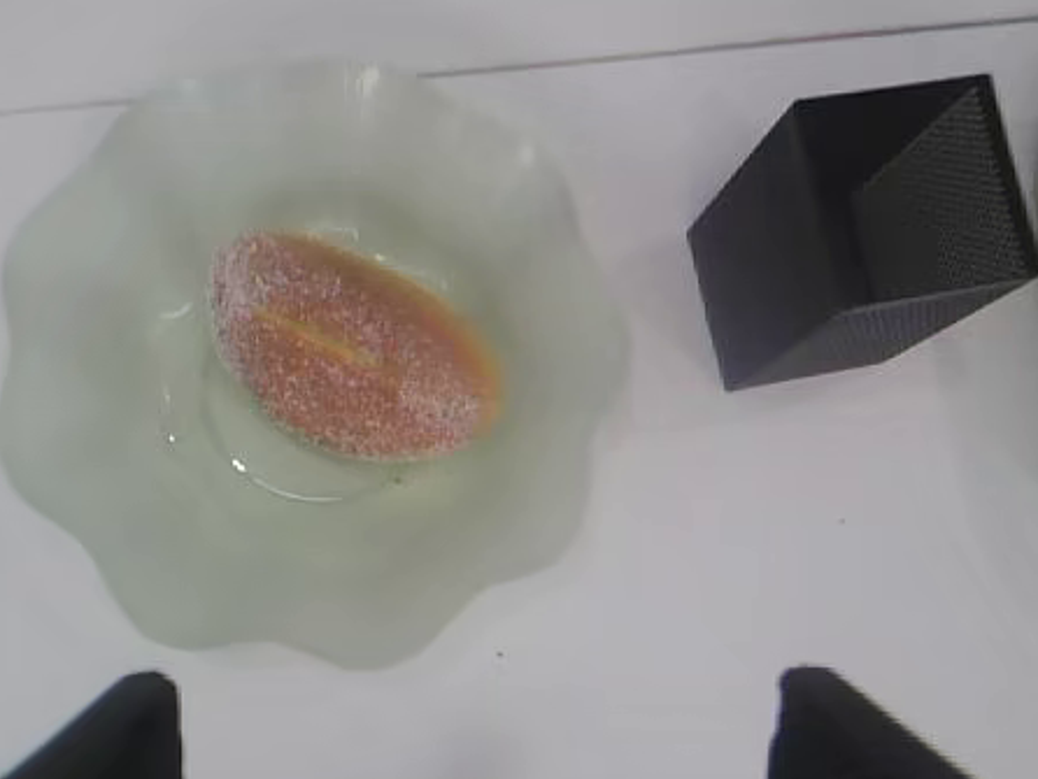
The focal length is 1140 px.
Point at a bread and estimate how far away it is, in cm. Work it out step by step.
Position in the image: (347, 349)
Edges: (215, 292), (493, 422)
Size in pixels = √((493 − 215)² + (422 − 292)²) = 307 px
Physical size ≈ 11.0 cm
Distance = focal length × physical size / size in pixels = 1140 × 11.0 / 307 = 40.8 cm
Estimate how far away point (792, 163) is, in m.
0.374
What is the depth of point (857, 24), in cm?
50.7
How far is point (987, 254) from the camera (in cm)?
39.9
